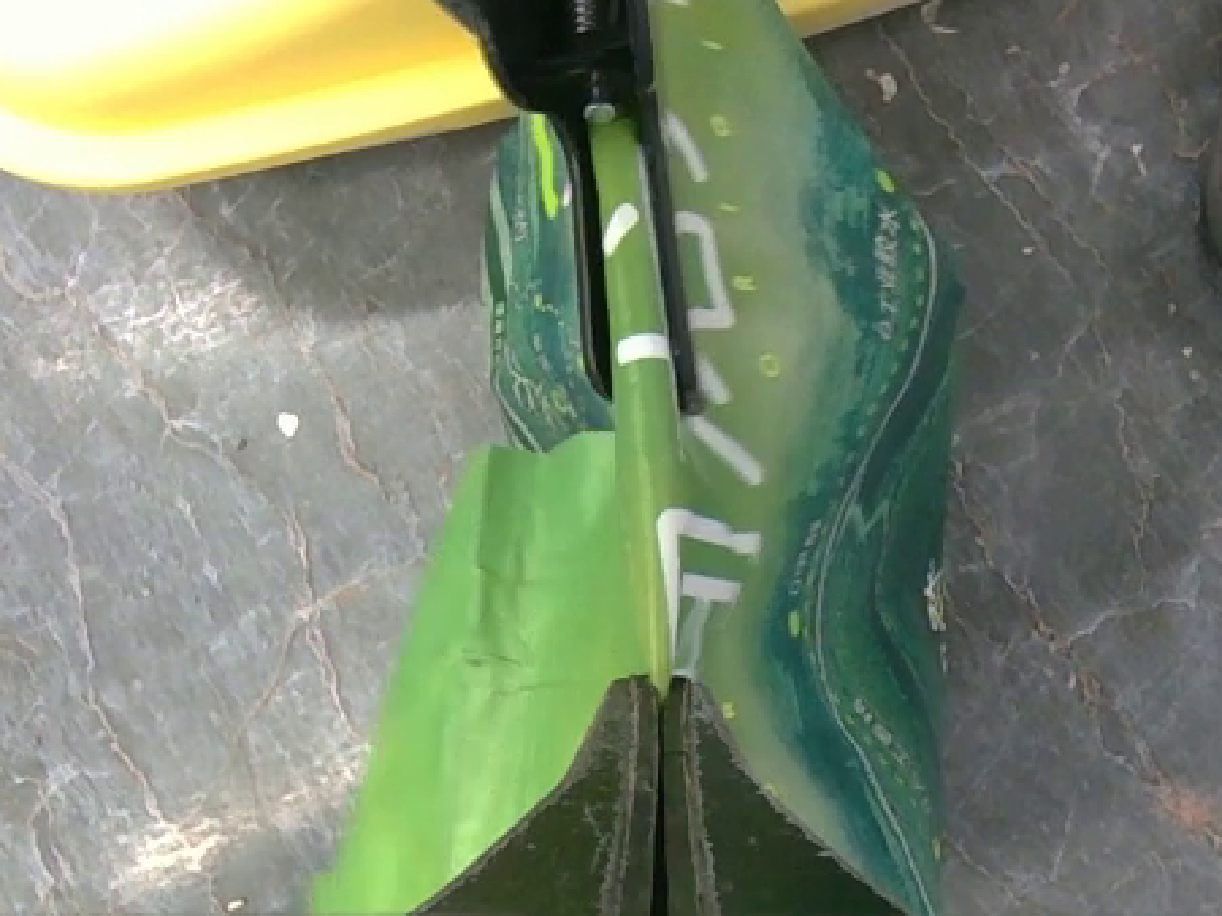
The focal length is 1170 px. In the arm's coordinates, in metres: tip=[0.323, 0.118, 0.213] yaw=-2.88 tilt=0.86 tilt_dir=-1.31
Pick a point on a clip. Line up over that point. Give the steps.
Clip: pixel (578, 4)
Spot straight below the gripper: (669, 615)
Gap right in the image ≈ -0.009 m
Gap up in the image ≈ 0.086 m
Image right, in the arm's axes = (cos(yaw), sin(yaw)) = (cos(-2.88), sin(-2.88)) = (-0.966, -0.259)
Image up, in the arm's axes = (-sin(yaw), cos(yaw)) = (0.259, -0.966)
Move = gap right × image right + gap up × image up = -0.009 × (-0.966, -0.259) + 0.086 × (0.259, -0.966) = (0.031, -0.081) m
Target = tip + move = (0.323, 0.118) + (0.031, -0.081) = (0.354, 0.037) m
Distance to move = √(0.031² + (-0.081)²) = 0.087 m
Lined up to begin with (within 0.02 m)? 0.087 ≥ 0.02, so no
